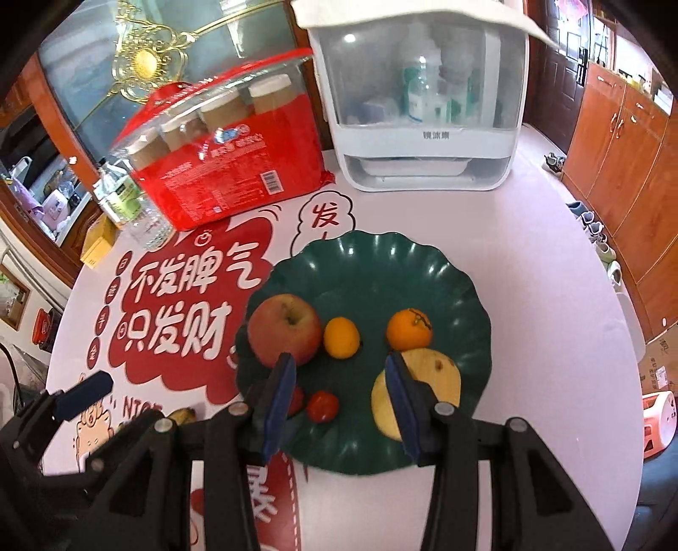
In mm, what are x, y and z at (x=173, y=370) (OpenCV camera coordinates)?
(-208, 98, 264)

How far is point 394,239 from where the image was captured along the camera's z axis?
27.2 cm

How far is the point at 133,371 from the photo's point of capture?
272 mm

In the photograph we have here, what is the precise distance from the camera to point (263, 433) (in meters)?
0.069

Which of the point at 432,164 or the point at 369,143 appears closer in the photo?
the point at 369,143

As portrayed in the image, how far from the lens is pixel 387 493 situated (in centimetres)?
17.1

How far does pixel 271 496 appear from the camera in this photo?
181 mm

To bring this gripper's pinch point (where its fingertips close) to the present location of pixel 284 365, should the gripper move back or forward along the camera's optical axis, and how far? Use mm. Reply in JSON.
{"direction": "back", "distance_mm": 21}

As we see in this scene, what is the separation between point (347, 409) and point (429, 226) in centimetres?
23.6

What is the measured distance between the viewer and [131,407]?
0.243 metres

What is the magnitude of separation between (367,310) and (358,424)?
0.111m

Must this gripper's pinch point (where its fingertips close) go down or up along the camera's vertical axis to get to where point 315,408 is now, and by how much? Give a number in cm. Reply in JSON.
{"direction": "down", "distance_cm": 5.9}

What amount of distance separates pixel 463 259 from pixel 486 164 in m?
0.158

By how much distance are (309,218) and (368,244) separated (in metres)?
0.114

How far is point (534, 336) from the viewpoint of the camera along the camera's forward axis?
214 mm

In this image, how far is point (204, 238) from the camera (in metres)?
0.376

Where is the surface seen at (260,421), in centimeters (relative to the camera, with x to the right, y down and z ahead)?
(-2.5, 4.2, 7.3)

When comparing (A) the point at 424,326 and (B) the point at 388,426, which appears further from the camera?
(A) the point at 424,326

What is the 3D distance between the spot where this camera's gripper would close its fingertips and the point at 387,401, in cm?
6.2

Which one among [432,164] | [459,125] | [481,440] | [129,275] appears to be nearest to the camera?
[481,440]

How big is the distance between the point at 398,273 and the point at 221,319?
212 mm

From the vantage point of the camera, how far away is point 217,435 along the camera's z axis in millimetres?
63

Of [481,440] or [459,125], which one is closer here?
[481,440]

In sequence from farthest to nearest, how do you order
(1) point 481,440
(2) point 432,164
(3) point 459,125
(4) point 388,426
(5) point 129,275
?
(5) point 129,275, (2) point 432,164, (3) point 459,125, (4) point 388,426, (1) point 481,440

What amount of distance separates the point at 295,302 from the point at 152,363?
238 mm

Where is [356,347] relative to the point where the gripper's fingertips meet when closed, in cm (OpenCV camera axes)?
(1.3, 1.1, 8.9)

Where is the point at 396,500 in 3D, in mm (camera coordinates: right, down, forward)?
(49, 180, 166)
